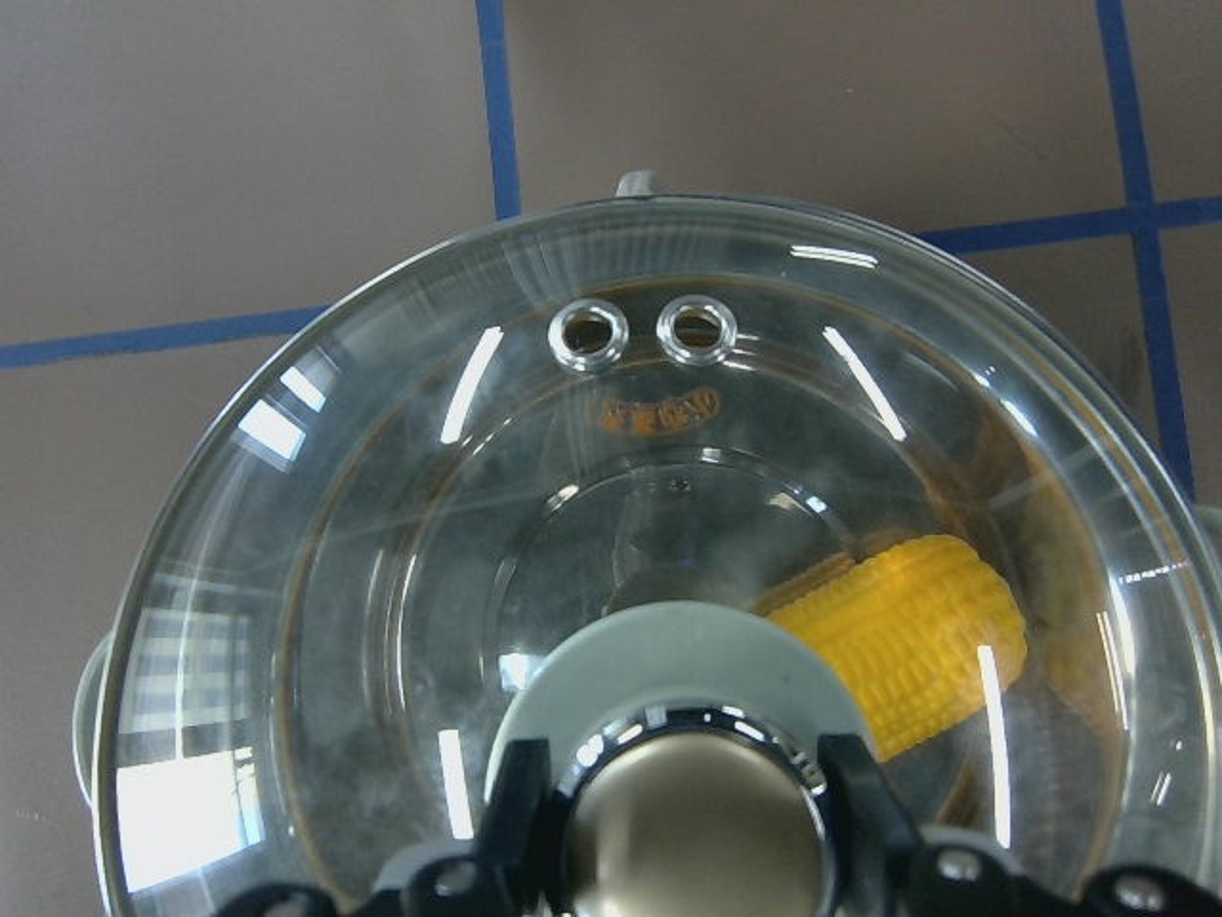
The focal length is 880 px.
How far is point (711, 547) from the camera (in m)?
0.28
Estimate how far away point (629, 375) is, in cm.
25.3
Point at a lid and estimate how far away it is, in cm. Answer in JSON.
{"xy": [587, 411], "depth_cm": 25.9}
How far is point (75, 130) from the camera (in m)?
0.36
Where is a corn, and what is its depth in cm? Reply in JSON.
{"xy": [898, 625], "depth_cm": 23.7}
